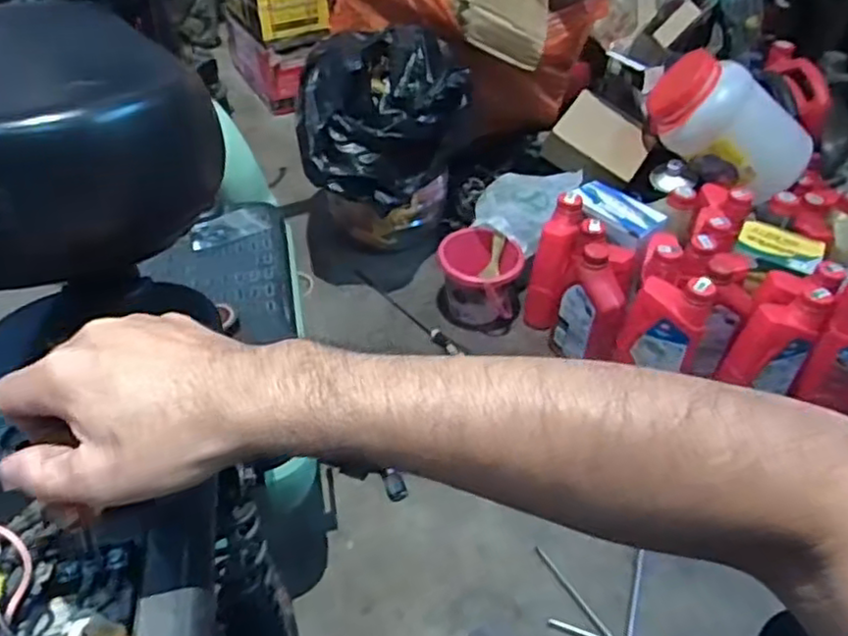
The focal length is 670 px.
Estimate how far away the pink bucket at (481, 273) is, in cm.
123.7
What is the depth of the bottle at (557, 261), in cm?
117.6
